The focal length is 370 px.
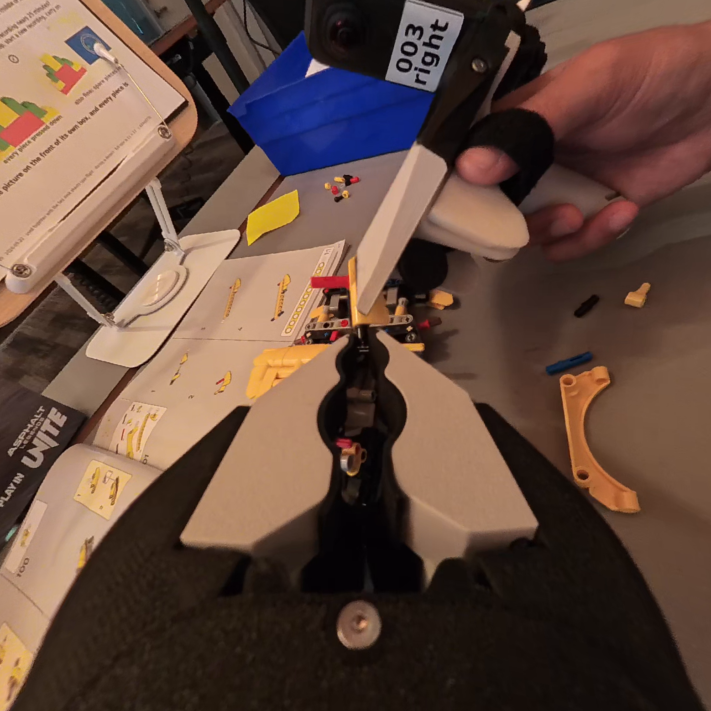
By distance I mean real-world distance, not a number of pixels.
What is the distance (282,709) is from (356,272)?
13.6cm

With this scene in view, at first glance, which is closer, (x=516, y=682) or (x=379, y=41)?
(x=516, y=682)

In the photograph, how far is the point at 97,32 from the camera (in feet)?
1.242

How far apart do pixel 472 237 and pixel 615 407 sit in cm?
11.7

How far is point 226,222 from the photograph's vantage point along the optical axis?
21.88 inches

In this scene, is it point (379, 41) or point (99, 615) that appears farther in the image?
point (379, 41)

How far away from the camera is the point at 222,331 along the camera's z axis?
1.255 ft

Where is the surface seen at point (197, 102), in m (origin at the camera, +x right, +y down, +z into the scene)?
(-1.538, -2.481, 3.769)

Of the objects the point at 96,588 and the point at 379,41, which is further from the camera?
the point at 379,41

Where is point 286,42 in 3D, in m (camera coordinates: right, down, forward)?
(-0.192, -0.885, 1.083)

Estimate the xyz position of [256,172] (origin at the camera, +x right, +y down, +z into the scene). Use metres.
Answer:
(-0.160, -0.299, 0.619)

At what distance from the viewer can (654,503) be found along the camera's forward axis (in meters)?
0.152

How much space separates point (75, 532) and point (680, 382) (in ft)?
1.330

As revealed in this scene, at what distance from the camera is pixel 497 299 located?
25.3cm

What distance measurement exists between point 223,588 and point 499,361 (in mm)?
204

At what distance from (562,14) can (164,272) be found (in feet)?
1.967

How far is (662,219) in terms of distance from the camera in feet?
0.755

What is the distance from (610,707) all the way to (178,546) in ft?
0.212

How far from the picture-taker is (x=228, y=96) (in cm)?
373.5

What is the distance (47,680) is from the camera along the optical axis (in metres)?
0.048

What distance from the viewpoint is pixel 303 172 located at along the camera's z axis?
1.754 feet
